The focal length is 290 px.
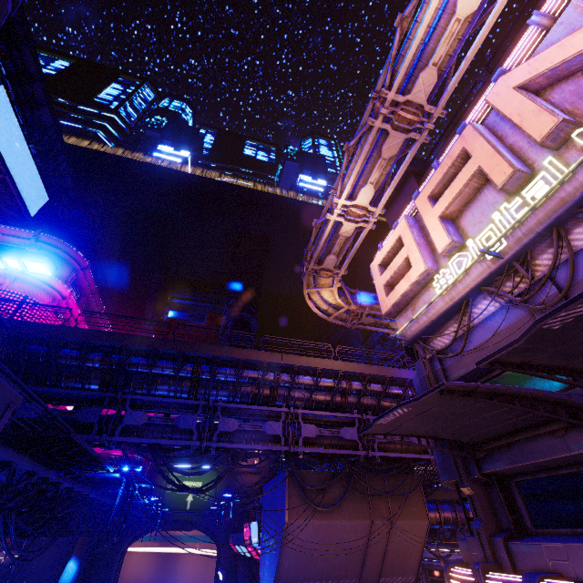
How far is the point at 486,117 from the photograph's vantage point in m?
10.3

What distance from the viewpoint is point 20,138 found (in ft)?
103

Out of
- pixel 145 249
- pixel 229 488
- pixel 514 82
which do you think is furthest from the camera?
pixel 145 249

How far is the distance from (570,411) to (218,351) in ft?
50.3

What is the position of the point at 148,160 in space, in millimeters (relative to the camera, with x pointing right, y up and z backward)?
(-37658, 34530, -77000)

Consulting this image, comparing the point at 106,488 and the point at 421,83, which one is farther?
the point at 106,488

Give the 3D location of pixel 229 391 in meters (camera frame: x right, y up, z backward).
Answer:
(-3.64, -5.81, -16.98)

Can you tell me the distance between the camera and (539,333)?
4.45 meters

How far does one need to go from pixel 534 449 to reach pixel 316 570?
1761cm

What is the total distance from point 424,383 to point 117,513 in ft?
52.1

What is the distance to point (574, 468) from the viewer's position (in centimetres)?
755

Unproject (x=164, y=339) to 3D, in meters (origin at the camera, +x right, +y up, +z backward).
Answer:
(-7.45, -2.80, -17.09)

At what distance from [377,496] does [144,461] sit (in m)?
33.5

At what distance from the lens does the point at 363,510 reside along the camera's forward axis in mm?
19109

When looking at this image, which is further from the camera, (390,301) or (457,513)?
(457,513)

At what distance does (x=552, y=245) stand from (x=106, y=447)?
861 inches

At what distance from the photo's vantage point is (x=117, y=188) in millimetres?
64188

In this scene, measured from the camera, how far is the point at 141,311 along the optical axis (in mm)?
65062

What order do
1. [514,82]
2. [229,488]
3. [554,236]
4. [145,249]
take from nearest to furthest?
[554,236] → [514,82] → [229,488] → [145,249]

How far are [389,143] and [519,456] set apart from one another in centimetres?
1251

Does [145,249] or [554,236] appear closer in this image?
[554,236]

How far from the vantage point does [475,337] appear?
34.4 feet

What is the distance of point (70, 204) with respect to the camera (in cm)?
3631
